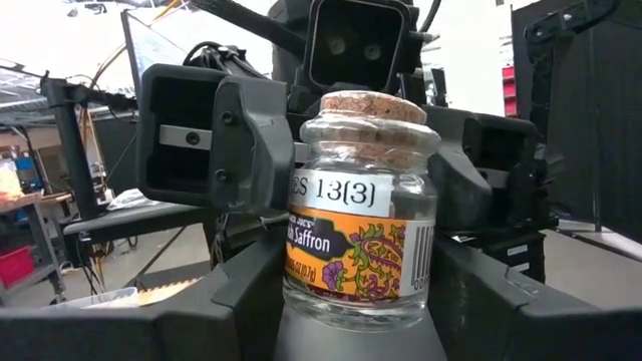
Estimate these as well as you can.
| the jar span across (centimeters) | 3.9 |
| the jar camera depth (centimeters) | 8.0 |
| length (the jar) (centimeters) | 6.1 |
